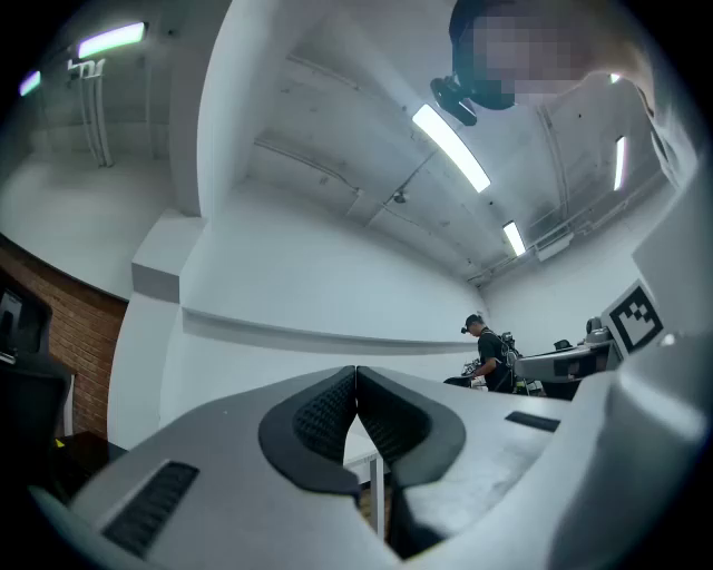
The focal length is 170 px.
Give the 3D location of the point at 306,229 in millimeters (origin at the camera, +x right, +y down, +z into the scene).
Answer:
(-542, -595, 1777)

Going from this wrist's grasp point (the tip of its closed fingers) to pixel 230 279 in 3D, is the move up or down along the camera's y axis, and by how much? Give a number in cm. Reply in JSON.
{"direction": "up", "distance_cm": 8.1}

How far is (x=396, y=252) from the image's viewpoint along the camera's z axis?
2.576m

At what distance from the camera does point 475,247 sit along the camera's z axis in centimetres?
322.7

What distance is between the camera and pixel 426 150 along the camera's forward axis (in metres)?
1.653

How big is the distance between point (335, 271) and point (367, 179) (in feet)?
4.439

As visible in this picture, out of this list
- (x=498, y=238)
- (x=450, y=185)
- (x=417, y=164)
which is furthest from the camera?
(x=498, y=238)

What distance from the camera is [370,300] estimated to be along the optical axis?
180.9 cm

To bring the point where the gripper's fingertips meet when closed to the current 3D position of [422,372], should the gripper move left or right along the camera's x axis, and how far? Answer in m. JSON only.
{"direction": "right", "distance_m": 0.856}

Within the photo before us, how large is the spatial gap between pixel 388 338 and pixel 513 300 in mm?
4182

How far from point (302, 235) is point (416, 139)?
1.726 metres

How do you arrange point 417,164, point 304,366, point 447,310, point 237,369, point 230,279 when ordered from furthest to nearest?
point 447,310 → point 417,164 → point 304,366 → point 230,279 → point 237,369

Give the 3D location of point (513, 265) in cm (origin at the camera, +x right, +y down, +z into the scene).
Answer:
(421.6, -48.6, 355.0)

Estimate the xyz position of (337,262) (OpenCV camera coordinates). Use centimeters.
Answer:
(-20.5, -23.2, 180.1)

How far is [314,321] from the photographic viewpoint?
1.355m

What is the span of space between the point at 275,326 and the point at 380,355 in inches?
44.39

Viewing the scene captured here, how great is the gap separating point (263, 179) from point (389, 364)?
2.654 m

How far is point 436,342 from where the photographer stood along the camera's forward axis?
211.5 cm

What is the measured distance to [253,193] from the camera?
5.230ft

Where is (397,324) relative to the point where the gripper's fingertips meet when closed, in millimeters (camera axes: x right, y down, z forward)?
(460, 414, 1748)

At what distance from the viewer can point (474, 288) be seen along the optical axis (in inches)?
161.61

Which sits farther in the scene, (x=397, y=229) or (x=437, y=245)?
(x=437, y=245)

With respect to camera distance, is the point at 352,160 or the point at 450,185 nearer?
the point at 352,160

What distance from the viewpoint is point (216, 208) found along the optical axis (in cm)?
121.9

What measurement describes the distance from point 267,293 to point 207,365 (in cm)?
71.0

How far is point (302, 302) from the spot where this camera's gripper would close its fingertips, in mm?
1352

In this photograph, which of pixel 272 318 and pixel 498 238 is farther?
pixel 498 238
